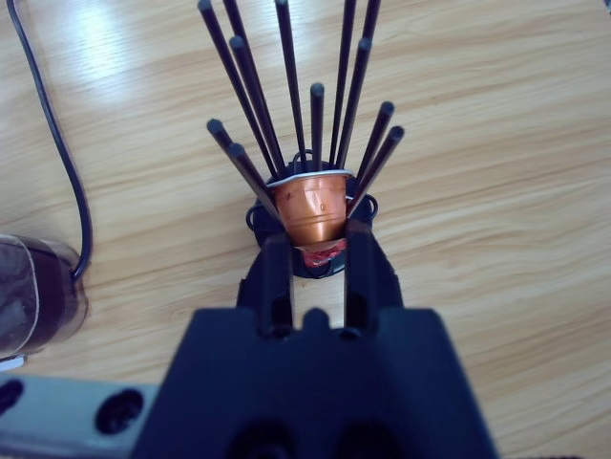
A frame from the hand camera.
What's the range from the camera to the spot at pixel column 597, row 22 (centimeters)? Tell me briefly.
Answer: 29.9 centimeters from the camera.
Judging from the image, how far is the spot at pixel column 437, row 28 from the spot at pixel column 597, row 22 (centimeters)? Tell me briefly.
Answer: Estimated: 19.7 centimeters.
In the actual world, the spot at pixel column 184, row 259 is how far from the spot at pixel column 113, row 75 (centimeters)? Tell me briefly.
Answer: Roughly 20.4 centimeters in a straight line.
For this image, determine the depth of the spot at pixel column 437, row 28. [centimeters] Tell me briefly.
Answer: Somewhere near 29.4 centimeters.
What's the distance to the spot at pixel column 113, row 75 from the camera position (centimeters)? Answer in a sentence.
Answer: It's roughly 28.3 centimeters from the lens.
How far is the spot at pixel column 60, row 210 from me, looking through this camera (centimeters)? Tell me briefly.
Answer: 26.6 centimeters or so.
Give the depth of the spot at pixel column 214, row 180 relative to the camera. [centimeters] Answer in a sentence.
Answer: It's roughly 27.1 centimeters from the lens.
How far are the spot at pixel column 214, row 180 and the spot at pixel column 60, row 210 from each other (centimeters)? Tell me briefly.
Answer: Estimated: 14.9 centimeters.
